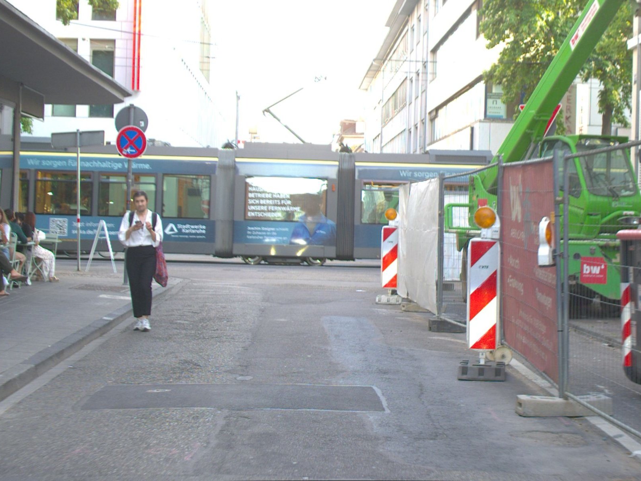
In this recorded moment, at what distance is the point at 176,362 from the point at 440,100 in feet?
190

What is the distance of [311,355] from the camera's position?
46.1 feet

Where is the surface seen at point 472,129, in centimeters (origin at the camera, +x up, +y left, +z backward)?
(443, -609, -5487)

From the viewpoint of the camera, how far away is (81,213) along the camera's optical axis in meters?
38.9

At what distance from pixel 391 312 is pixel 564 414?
1002cm

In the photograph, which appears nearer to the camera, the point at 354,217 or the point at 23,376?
the point at 23,376

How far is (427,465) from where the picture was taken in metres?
8.41

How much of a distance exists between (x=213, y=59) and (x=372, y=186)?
29.9 metres

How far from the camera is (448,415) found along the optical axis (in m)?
10.3

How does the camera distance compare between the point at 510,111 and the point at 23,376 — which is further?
the point at 510,111

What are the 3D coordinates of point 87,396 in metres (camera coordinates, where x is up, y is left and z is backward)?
(-1.24, 1.86, -10.99)

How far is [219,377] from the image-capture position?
475 inches

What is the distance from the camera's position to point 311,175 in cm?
3904

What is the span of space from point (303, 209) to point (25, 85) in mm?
15941

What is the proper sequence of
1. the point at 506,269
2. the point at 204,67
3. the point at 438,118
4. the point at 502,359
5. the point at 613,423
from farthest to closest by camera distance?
the point at 438,118 > the point at 204,67 > the point at 502,359 > the point at 506,269 > the point at 613,423

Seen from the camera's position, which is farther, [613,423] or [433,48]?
[433,48]

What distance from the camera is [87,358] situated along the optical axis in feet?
45.6

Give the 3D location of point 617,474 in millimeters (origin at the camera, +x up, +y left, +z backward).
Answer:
(-1405, -1796, -8274)

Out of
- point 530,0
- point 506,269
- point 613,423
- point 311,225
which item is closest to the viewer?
point 613,423

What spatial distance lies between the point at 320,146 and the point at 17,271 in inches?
789

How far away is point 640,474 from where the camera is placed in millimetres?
8359

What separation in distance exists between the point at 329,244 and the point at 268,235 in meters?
1.75

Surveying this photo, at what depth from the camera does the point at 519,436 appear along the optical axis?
9.54 meters
